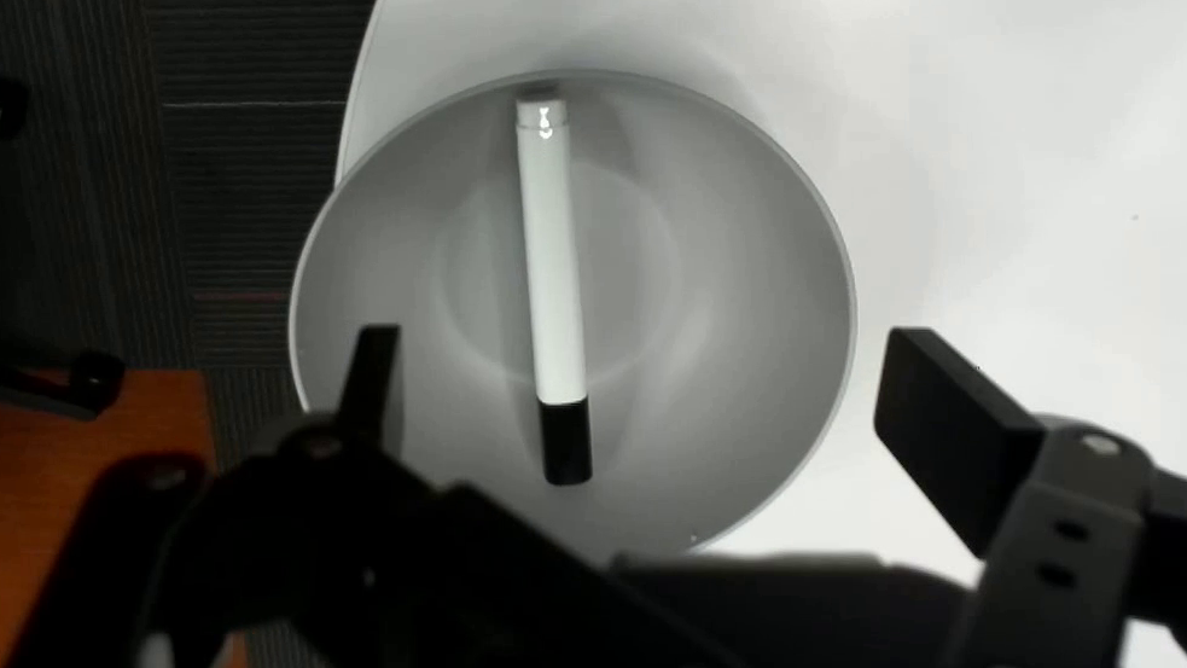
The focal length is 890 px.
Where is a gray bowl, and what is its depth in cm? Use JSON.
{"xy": [714, 267], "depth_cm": 32.2}
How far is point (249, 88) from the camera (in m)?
1.038
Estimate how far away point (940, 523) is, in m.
0.367
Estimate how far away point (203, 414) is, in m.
1.204
